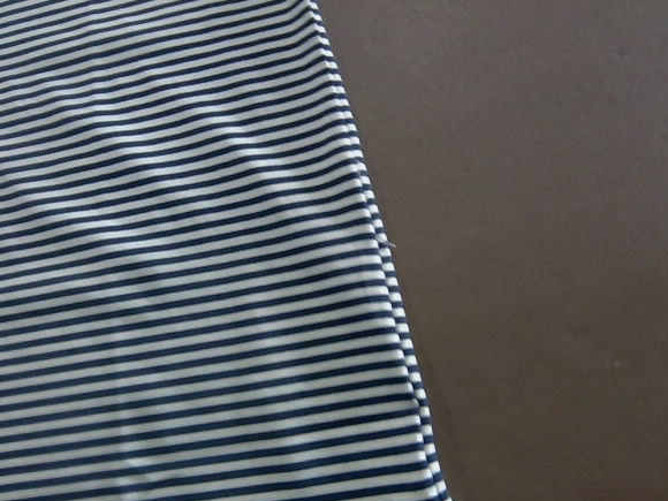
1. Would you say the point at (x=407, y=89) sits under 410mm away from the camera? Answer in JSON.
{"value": true}
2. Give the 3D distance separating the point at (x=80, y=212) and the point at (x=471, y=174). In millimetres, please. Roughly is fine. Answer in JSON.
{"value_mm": 171}
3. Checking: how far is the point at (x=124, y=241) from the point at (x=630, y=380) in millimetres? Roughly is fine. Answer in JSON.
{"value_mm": 207}
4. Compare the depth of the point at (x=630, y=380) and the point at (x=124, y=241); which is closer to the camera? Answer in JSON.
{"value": "point at (x=630, y=380)"}
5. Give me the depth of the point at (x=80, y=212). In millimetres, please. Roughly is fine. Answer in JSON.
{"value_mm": 237}
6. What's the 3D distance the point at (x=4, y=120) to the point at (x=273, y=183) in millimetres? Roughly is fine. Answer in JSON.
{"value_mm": 141}
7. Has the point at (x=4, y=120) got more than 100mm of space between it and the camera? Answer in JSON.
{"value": true}
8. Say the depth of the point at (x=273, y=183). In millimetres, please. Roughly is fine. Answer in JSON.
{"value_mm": 225}
